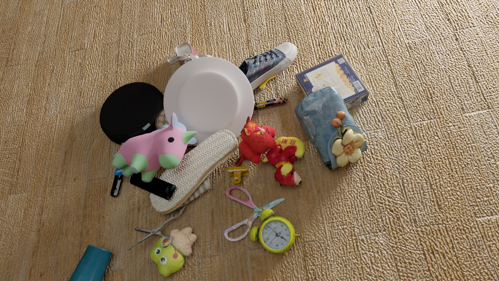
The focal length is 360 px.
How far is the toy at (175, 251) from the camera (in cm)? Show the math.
Edges: (155, 263), (196, 235)
Physical size across the line of sight ≈ 11.7 cm
Apparent size = sqrt((196 - 155)^2 + (263 - 235)^2) = 50 px
Depth = focal length * physical size / apparent size = 360 * 11.7 / 50 = 84.2 cm
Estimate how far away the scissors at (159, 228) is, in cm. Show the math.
Edges: (129, 249), (186, 205)
Physical size across the line of sight ≈ 17.7 cm
Apparent size = sqrt((186 - 129)^2 + (249 - 205)^2) = 72 px
Depth = focal length * physical size / apparent size = 360 * 17.7 / 72 = 88.5 cm
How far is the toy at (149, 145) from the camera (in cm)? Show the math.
Edges: (115, 175), (190, 131)
Physical size across the line of sight ≈ 22.3 cm
Apparent size = sqrt((190 - 115)^2 + (175 - 131)^2) = 87 px
Depth = focal length * physical size / apparent size = 360 * 22.3 / 87 = 92.3 cm
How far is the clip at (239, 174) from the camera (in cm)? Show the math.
Edges: (228, 171), (249, 171)
Physical size across the line of sight ≈ 5.3 cm
Apparent size = 249 - 228 = 21 px
Depth = focal length * physical size / apparent size = 360 * 5.3 / 21 = 90.9 cm
